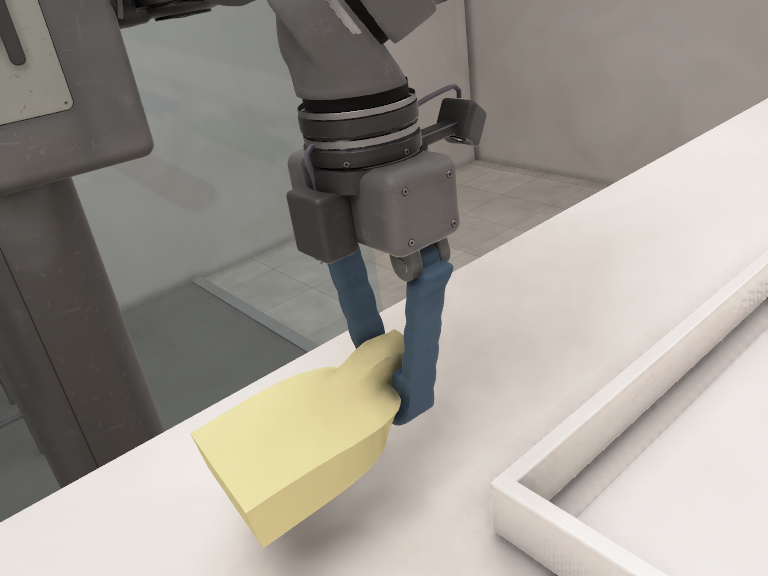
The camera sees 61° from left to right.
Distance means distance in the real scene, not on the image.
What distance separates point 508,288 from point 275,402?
0.331m

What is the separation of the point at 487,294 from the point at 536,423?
200mm

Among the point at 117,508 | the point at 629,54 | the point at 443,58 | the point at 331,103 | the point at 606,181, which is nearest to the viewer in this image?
the point at 331,103

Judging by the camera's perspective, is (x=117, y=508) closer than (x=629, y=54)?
Yes

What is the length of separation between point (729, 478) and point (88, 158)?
2.094 ft

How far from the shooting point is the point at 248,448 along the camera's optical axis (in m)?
0.368

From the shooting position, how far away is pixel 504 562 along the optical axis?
0.376 meters

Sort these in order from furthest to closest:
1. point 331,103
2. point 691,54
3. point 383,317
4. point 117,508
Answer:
point 691,54, point 383,317, point 117,508, point 331,103

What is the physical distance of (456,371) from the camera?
1.788ft

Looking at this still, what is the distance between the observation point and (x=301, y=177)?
1.214 ft

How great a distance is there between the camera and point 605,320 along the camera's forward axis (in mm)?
584

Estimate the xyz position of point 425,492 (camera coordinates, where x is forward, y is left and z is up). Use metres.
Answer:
(0.431, -0.027, -0.135)

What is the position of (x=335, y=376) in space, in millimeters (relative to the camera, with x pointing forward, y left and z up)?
(395, 29, -54)

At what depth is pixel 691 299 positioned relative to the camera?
59.6 cm

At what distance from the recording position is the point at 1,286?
70.1 centimetres

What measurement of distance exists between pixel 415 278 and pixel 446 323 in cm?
27.2

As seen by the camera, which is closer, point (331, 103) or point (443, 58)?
point (331, 103)

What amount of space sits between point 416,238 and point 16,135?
1.626 ft

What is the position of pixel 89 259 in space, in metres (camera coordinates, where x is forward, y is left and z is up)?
(0.761, 0.344, 0.033)

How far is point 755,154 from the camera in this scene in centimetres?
89.9

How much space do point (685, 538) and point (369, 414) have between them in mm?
194

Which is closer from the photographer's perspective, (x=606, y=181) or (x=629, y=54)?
(x=629, y=54)

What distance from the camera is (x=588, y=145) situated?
10.655ft
